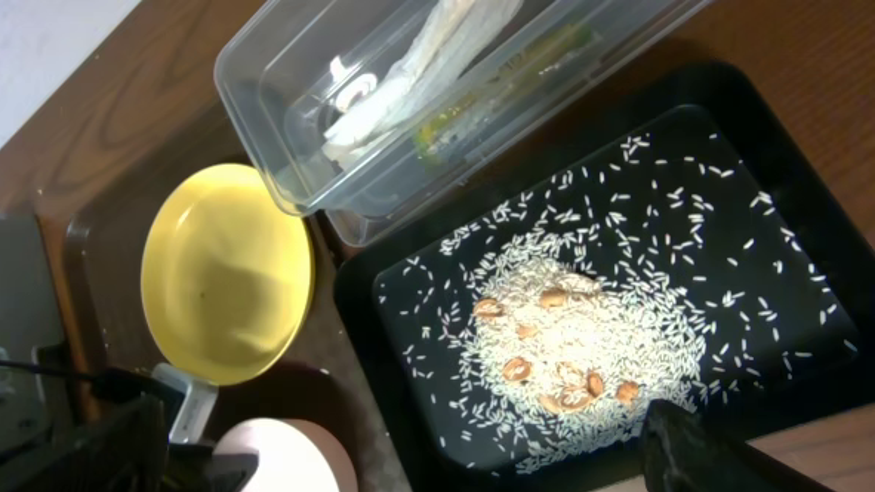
1. Tell me the sideways offset of the black tray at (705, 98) relative to the end effector. In inches, please. Number only. Count right as positive.
6.9
2. how far is the black tray in front of gripper along the direction its pointing
In inches, please. Number only.
8.6
